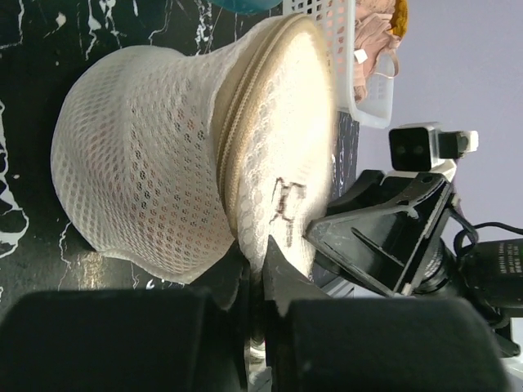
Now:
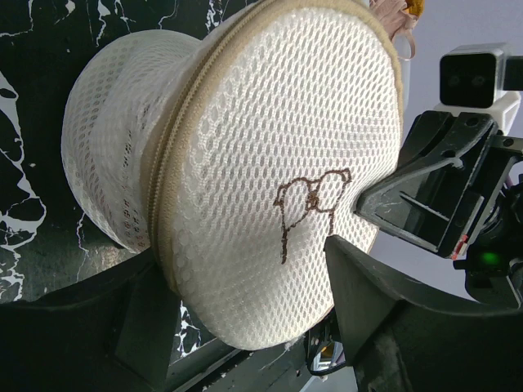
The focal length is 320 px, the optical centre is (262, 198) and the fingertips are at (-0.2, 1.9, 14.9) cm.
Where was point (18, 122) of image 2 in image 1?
[3, 134]
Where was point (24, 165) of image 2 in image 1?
[8, 177]
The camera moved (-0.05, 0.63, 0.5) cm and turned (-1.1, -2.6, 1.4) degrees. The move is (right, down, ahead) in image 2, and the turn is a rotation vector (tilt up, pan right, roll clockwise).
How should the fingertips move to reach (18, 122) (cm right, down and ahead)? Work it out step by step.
Match in image 1: (3, 134)
Lens distortion: small
Corrected for the turn = (3, 134) rotated by (1.1, 2.6, -1.4) degrees = (24, 136)
Disparity in y = 136 − 122 = 14 px
Pixels from centre = 136 − 198 = -62 px
Depth = (focal length × move down − pixels from centre × move ahead) ÷ disparity = (320 × 0.63 − (-62) × 0.5) ÷ 14 = (201.6 − (-31)) ÷ 14 = 232.6 ÷ 14 = 16.6 cm
Right of the camera ≈ -12.9 cm
Down from the camera ≈ -4.0 cm
From the fingertips = (right, down, depth) − fingertips = (-12.9, -4.0, 16.6) − (-0.2, 1.9, 14.9) = (-12.7, -5.9, 1.7) cm
Between the fingers? no
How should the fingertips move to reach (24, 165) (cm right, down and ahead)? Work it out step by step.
Match in image 1: (8, 177)
Lens distortion: small
Corrected for the turn = (8, 177) rotated by (1.1, 2.6, -1.4) degrees = (30, 177)
Disparity in y = 177 − 165 = 12 px
Pixels from centre = 177 − 198 = -21 px
Depth = (focal length × move down − pixels from centre × move ahead) ÷ disparity = (320 × 0.63 − (-21) × 0.5) ÷ 12 = (201.6 − (-10.5)) ÷ 12 = 212.1 ÷ 12 = 17.7 cm
Right of the camera ≈ -13.4 cm
Down from the camera ≈ -1.9 cm
From the fingertips = (right, down, depth) − fingertips = (-13.4, -1.9, 17.7) − (-0.2, 1.9, 14.9) = (-13.2, -3.8, 2.8) cm
Between the fingers? no
